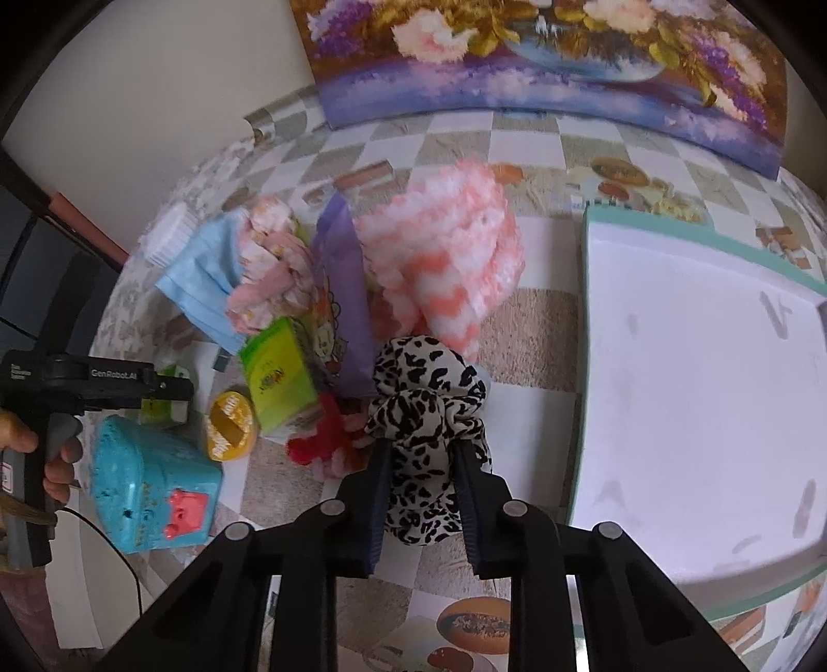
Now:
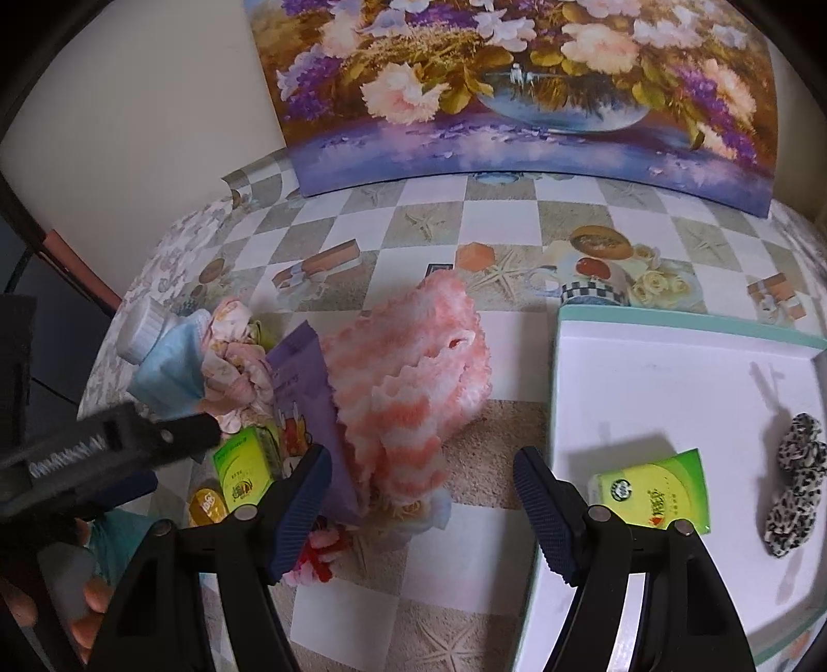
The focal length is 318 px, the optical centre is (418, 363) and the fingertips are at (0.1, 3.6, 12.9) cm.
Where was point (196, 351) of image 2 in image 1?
[232, 247]
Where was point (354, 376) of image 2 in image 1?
[389, 247]
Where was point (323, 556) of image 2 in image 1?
[357, 442]
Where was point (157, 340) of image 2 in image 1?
[190, 239]
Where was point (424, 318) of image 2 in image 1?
[456, 193]
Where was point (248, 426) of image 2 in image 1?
[282, 317]
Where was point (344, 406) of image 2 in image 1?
[380, 272]
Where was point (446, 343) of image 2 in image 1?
[478, 218]
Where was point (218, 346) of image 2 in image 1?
[258, 237]
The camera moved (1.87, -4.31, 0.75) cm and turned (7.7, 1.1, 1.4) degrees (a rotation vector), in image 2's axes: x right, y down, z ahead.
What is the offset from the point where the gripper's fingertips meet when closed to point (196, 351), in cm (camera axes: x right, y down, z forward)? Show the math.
In image 1: (232, 247)
Lens distortion: too large to triangulate
Depth ≈ 17.0 cm
Right of the camera ≈ -14.5 cm
Down from the camera ≈ -0.8 cm
From the fingertips = (right, down, depth) − fingertips = (-14.5, -0.8, 17.0) − (0.1, 3.6, 12.9) = (-14.6, -4.4, 4.1) cm
Between the fingers? no
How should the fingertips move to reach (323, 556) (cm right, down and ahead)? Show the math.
In image 1: (357, 442)
Lens distortion: too large to triangulate
Depth ≈ 14.4 cm
Right of the camera ≈ -5.2 cm
Down from the camera ≈ 10.5 cm
From the fingertips = (right, down, depth) − fingertips = (-5.2, 10.5, 14.4) − (0.1, 3.6, 12.9) = (-5.3, 6.9, 1.5) cm
Between the fingers? no
